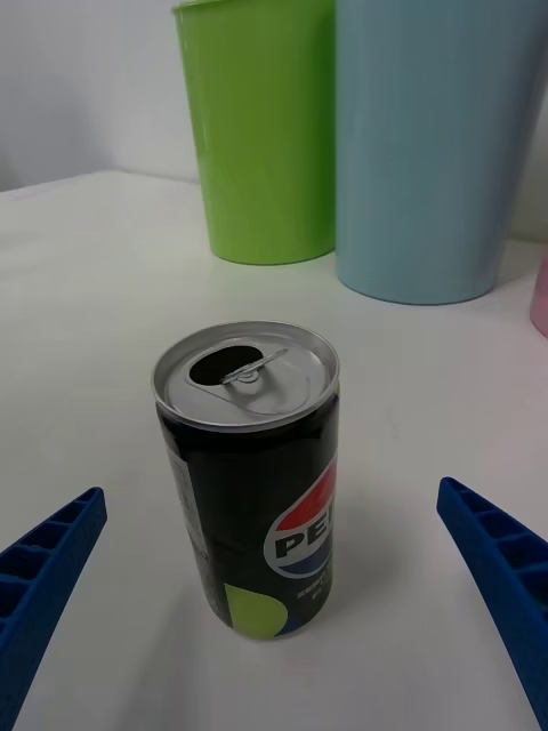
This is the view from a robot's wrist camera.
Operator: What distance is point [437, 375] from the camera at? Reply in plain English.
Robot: The estimated depth of point [437, 375] from the camera is 293mm.
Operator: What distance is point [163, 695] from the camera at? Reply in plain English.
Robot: The estimated depth of point [163, 695] from the camera is 149mm.
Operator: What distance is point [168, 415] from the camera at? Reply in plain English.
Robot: The estimated depth of point [168, 415] from the camera is 115mm.
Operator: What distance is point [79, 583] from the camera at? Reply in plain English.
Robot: The estimated depth of point [79, 583] from the camera is 185mm.
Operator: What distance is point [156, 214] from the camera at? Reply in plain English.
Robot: The estimated depth of point [156, 214] from the camera is 668mm.
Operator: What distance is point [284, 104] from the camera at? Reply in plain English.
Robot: The estimated depth of point [284, 104] from the camera is 388mm.
